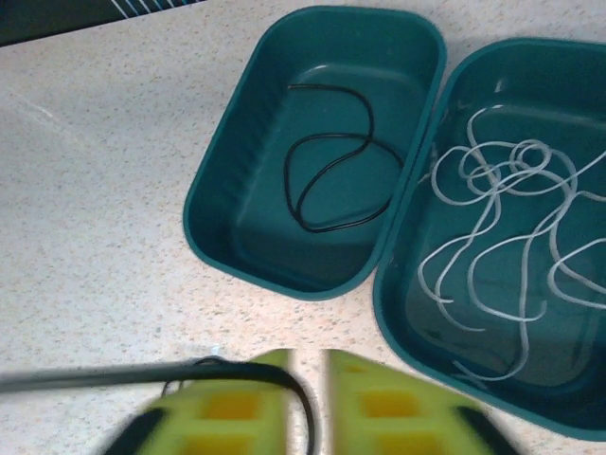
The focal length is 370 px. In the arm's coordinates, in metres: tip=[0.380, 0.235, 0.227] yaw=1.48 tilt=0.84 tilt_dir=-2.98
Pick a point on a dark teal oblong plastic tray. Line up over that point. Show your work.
Dark teal oblong plastic tray: at (385, 54)
Going straight down, the gripper lands at: (383, 366)
Gap right in the picture ≈ 0.027 m
Gap up in the picture ≈ 0.268 m
Picture right, in the arm's axes = (cos(yaw), sin(yaw)) = (cos(1.48), sin(1.48)) = (0.091, 0.996)
Picture up, in the arm's axes = (-sin(yaw), cos(yaw)) = (-0.996, 0.091)
Move = gap right × picture right + gap up × picture up = 0.027 × (0.091, 0.996) + 0.268 × (-0.996, 0.091) = (-0.264, 0.051) m
New position = tip + move = (0.380, 0.235) + (-0.264, 0.051) = (0.116, 0.286) m
Distance to move = √((-0.264)² + 0.051²) = 0.269 m
Lined up already (within 0.02 m)? 0.269 ≥ 0.02, so no
